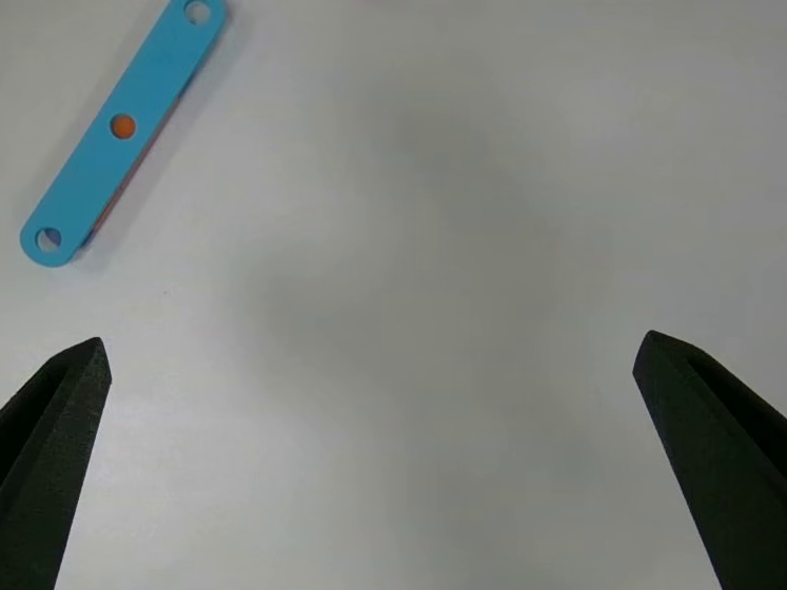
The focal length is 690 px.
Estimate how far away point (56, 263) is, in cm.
25.3
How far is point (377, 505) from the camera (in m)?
0.29
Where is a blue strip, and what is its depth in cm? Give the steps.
Position in the image: (176, 45)
Endpoints: (99, 111), (149, 143)
Span in pixels = sqrt((149 - 99)^2 + (143 - 111)^2) = 59 px
Physical span ≈ 2.1 cm
Distance = focal length * physical span / span in pixels = 690 * 2.1 / 59 = 24.6 cm
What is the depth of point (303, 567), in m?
0.29
